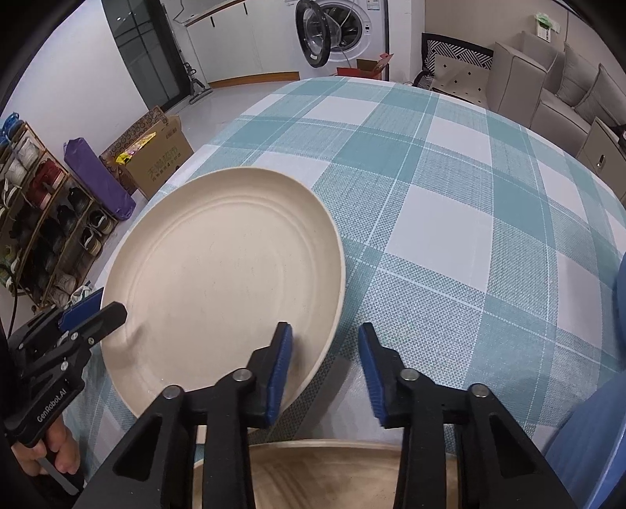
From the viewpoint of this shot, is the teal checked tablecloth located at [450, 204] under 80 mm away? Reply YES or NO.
NO
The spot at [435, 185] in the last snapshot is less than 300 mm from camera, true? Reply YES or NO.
YES
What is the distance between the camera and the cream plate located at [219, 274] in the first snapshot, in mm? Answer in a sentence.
Its depth is about 154 mm.
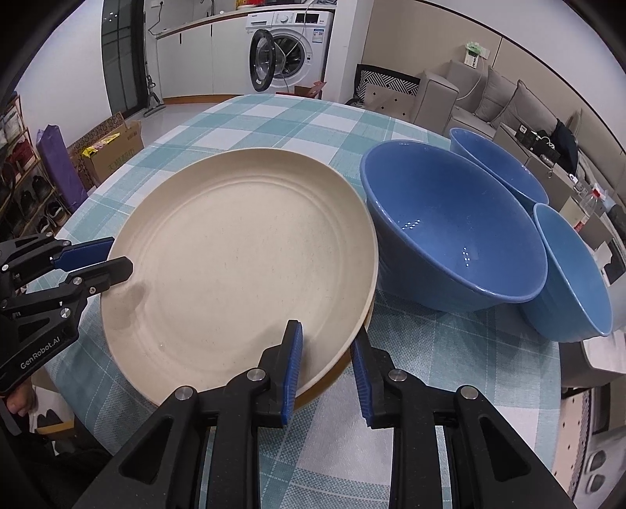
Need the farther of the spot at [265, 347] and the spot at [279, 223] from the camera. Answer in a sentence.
It's the spot at [279, 223].
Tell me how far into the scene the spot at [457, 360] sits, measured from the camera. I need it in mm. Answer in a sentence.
It's about 164 mm away.
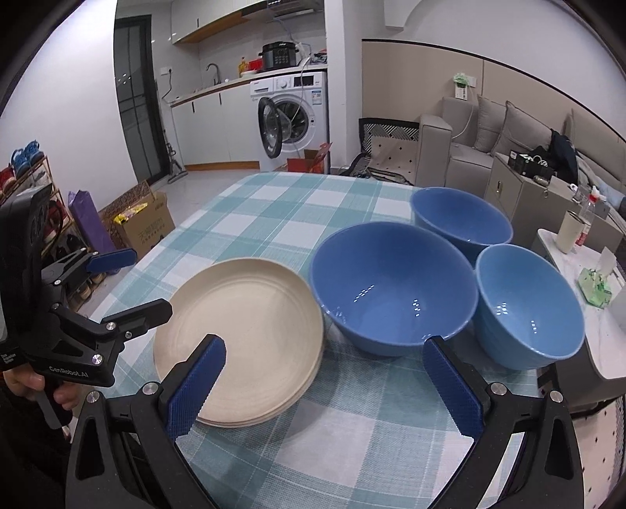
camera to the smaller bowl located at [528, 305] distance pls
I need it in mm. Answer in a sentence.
The depth is 237 mm.
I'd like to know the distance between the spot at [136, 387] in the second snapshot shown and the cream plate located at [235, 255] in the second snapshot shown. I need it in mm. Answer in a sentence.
I'd say 114 mm.
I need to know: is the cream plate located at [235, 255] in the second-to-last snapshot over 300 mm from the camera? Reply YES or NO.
NO
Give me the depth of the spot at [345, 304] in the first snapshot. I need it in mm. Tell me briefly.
Close to 140 mm.
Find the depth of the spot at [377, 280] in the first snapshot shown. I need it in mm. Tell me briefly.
Looks like 144 mm.
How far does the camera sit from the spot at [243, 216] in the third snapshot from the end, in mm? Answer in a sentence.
It's roughly 172 mm from the lens.
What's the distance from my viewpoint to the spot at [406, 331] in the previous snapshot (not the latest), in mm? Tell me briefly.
Looks like 176 mm.
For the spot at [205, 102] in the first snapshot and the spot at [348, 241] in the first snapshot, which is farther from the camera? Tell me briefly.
Looks like the spot at [205, 102] in the first snapshot.
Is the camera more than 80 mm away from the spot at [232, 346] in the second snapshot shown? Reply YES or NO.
YES
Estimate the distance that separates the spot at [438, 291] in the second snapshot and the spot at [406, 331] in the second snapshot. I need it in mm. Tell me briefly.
About 58 mm.
